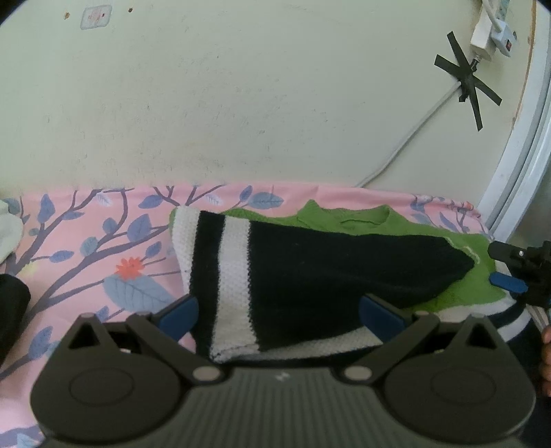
Q1. Distance from camera to point (349,355): does it exceed 11cm?
A1. yep

Q2. Distance from camera to point (469,208): does it exceed 30cm?
A2. yep

Q3. Distance from camera to point (319,223): does it exceed 10cm?
A3. yep

Q4. Distance from camera to point (399,158): does it exceed 80cm?
A4. nope

Q5. Distance from camera to point (414,195): does it exceed 50cm?
A5. nope

Q6. Distance from camera to point (186,247): does it exceed 39cm?
A6. nope

